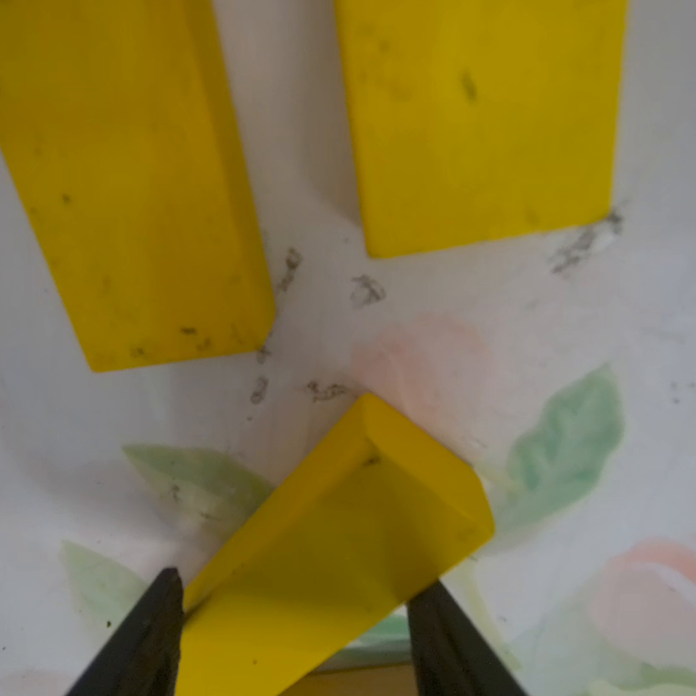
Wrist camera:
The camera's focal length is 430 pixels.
<question>What left/right and up/down correction puts the yellow block near (94, 57) dead ahead of the jaws? Report lengths in inches. Digits only. Use signs: + is right and up.</question>
<answer>(-1.0, 3.7)</answer>
